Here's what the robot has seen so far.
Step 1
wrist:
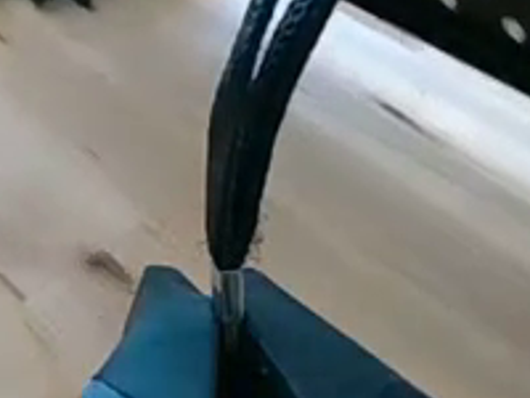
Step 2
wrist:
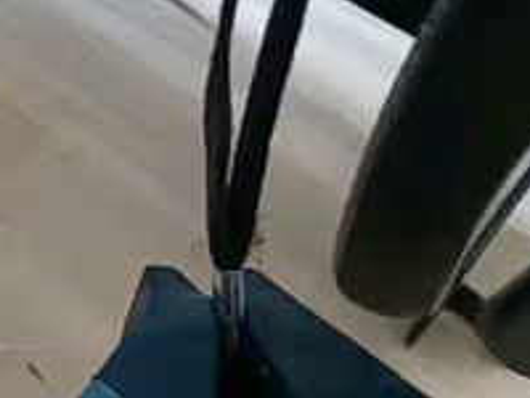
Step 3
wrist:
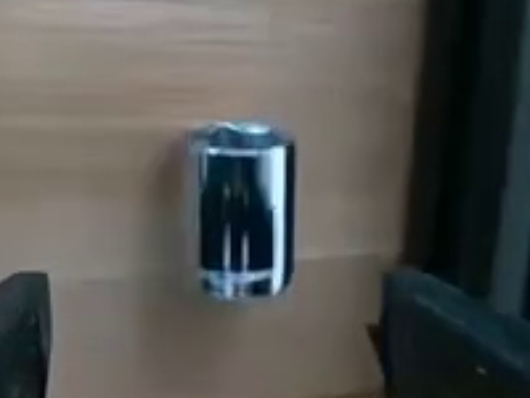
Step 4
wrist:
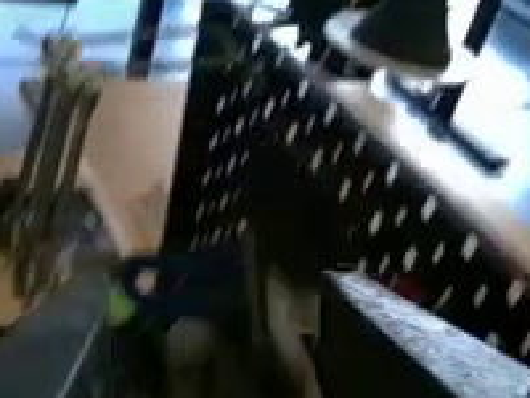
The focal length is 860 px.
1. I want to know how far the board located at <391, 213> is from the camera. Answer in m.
About 0.361 metres
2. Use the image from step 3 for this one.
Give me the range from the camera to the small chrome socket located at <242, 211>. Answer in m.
About 0.123 metres
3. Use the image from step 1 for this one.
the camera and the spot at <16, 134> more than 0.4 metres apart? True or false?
False
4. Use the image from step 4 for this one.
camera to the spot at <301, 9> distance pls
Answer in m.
About 2.857 metres
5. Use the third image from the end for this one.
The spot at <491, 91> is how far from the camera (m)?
About 0.101 metres
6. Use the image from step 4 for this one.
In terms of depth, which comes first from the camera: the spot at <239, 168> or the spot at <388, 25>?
The spot at <239, 168>
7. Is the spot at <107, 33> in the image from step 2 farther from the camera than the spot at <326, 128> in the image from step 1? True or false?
False
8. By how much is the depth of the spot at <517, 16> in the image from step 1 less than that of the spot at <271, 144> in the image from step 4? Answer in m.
0.165 metres
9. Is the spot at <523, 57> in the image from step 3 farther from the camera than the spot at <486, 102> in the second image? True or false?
True
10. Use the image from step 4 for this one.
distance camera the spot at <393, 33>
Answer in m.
About 2.161 metres
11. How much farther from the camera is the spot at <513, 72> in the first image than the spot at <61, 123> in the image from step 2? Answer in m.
0.057 metres
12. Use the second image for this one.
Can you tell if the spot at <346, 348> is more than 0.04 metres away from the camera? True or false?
True
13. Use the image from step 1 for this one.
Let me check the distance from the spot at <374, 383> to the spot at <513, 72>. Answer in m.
About 0.226 metres
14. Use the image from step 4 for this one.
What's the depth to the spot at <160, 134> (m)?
About 1.254 metres
